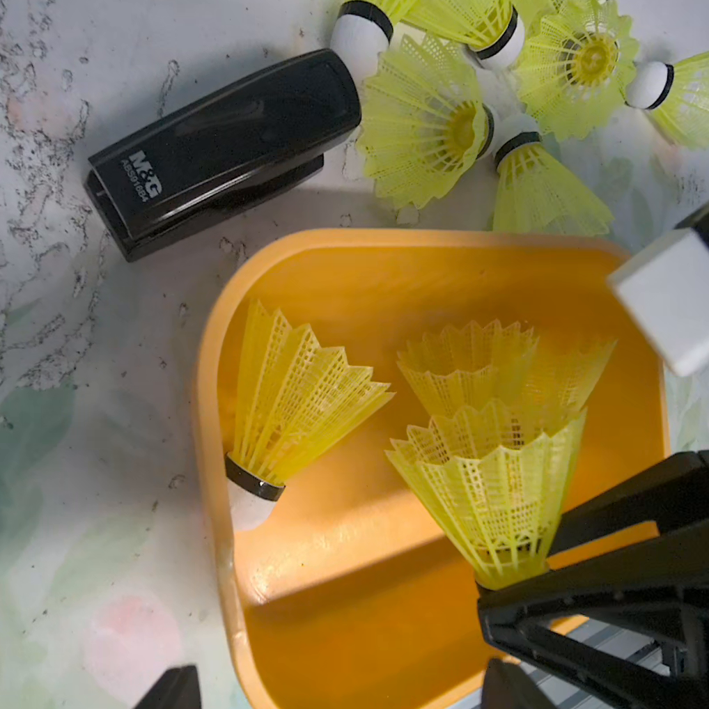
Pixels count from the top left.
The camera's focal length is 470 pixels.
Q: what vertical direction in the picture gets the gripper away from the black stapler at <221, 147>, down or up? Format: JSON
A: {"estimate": "down"}
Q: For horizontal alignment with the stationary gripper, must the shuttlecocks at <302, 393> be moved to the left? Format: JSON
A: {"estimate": false}
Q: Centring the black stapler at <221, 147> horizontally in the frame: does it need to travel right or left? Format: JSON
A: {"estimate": "right"}
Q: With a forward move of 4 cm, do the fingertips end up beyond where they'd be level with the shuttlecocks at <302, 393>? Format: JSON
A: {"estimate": false}
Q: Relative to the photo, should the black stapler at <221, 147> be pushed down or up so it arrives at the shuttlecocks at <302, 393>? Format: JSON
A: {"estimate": "down"}
